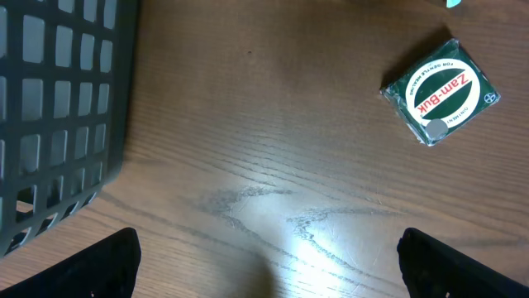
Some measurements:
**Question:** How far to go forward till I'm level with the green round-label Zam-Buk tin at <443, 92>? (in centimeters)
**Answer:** 14.3 centimeters.

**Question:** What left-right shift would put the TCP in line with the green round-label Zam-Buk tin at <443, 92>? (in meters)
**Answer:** Right 0.143 meters.

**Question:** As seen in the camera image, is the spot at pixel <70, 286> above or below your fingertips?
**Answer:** Below.

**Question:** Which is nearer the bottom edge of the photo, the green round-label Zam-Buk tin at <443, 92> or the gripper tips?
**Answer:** The gripper tips.

